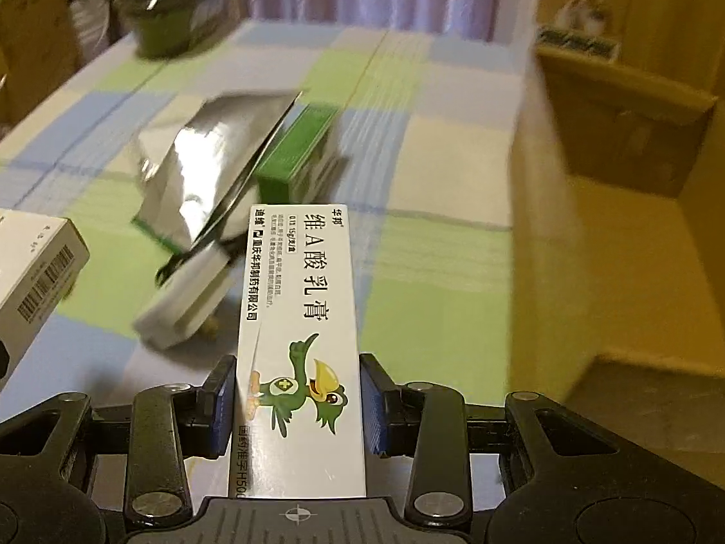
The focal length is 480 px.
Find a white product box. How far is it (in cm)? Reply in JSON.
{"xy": [296, 445], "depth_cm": 11.3}
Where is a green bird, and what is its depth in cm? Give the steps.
Pixel: (285, 393)
Edge pixels: (248, 419), (336, 376)
Apparent span = √((336 − 248)² + (419 − 376)²) = 98 px
True span ≈ 2.6 cm
Distance = focal length × true span / apparent span = 480 × 2.6 / 98 = 12.7 cm
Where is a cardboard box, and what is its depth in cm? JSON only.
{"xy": [664, 250], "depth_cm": 35.0}
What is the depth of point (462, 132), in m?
0.49
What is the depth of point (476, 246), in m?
0.37
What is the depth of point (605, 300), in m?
0.32
